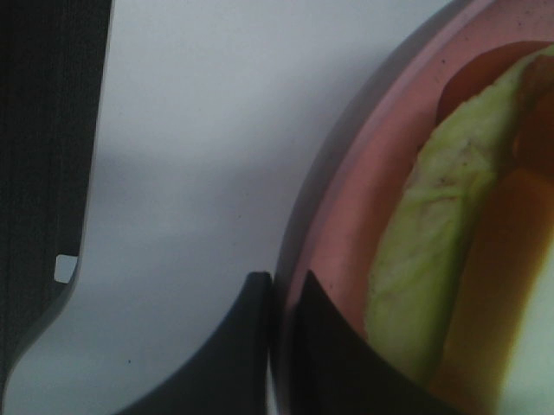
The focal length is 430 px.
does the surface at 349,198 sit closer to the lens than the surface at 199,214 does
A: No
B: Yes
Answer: B
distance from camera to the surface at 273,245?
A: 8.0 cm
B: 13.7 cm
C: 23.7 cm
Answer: C
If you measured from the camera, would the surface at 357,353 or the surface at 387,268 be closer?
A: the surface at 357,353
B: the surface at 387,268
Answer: A
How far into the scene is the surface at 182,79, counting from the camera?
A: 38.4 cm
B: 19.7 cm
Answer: B
